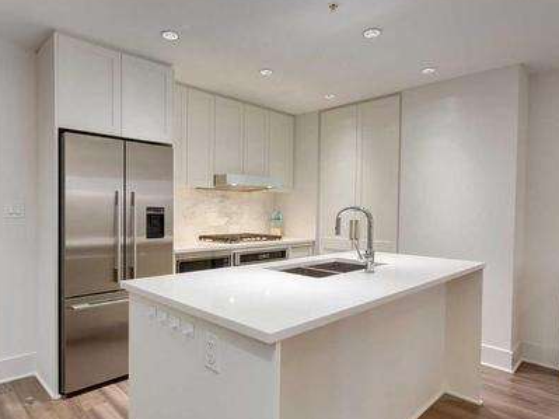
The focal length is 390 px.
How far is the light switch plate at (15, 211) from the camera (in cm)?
280.3
